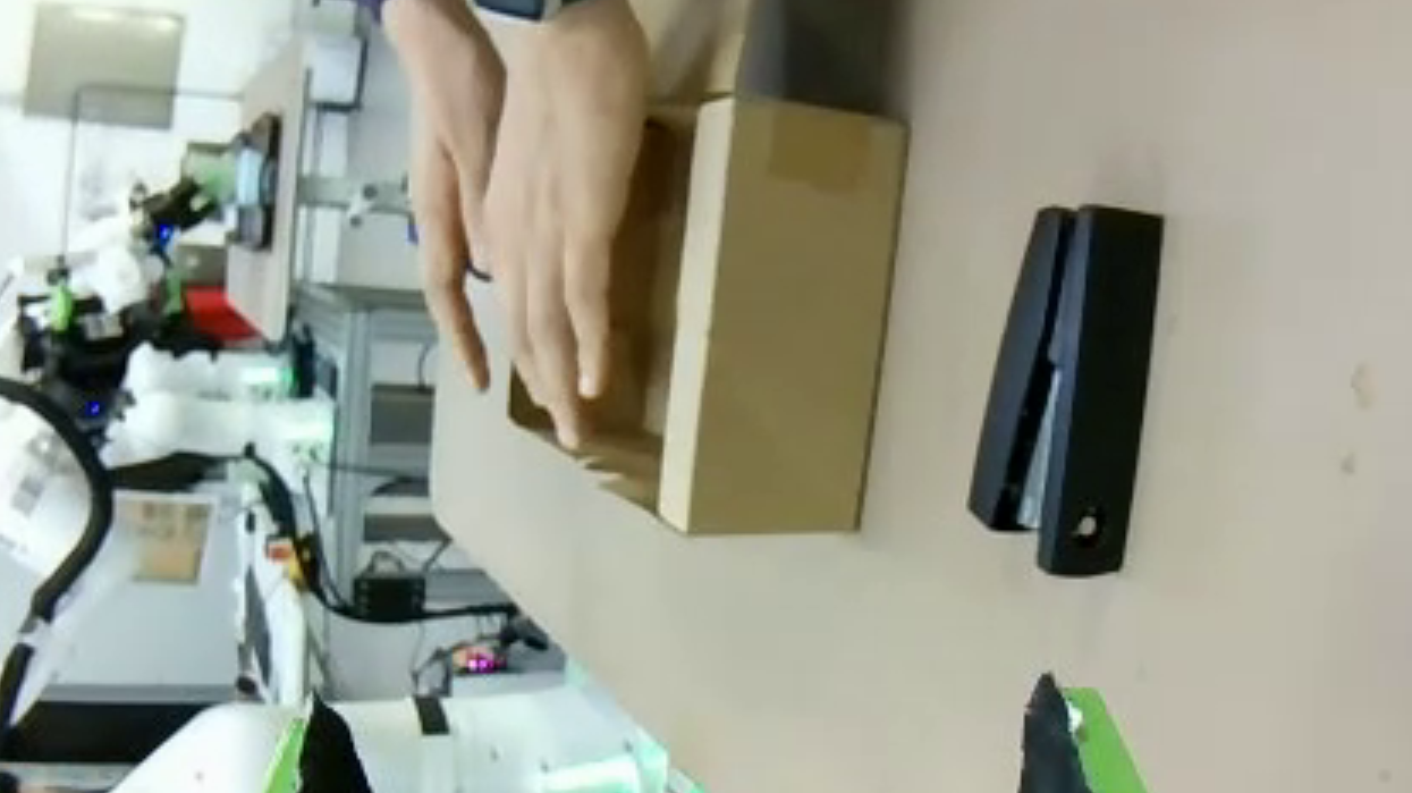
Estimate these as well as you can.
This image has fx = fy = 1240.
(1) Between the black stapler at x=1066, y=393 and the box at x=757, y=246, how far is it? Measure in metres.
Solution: It comes to 0.155 m.
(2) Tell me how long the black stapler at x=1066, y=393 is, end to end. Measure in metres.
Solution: My estimate is 0.119 m.
